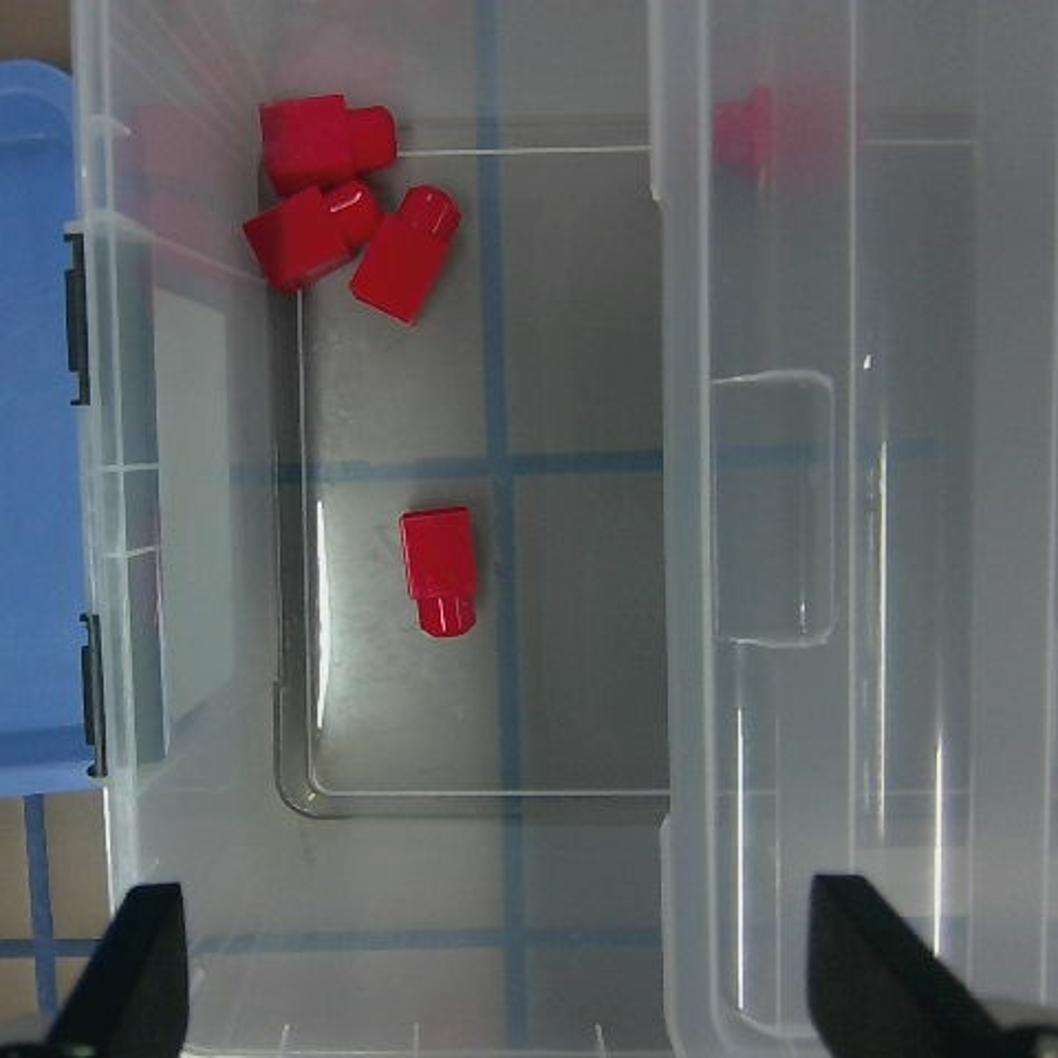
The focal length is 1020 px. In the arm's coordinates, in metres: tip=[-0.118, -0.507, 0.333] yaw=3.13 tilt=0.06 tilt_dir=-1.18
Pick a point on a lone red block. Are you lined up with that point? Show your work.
Lone red block: at (441, 567)
Spot straight below the gripper: (460, 622)
Error right in the picture ≈ -0.008 m
Error up in the picture ≈ 0.026 m
Picture right, in the arm's axes = (cos(yaw), sin(yaw)) = (cos(3.13), sin(3.13)) = (-1.000, 0.012)
Picture up, in the arm's axes = (-sin(yaw), cos(yaw)) = (-0.012, -1.000)
Move = error right × picture right + error up × picture up = -0.008 × (-1.000, 0.012) + 0.026 × (-0.012, -1.000) = (0.008, -0.026) m
Goal = tip + move = (-0.118, -0.507) + (0.008, -0.026) = (-0.110, -0.533) m
Distance to move = √(0.008² + (-0.026)²) = 0.027 m
Lined up (within 0.02 m)? 0.027 ≥ 0.02, so no
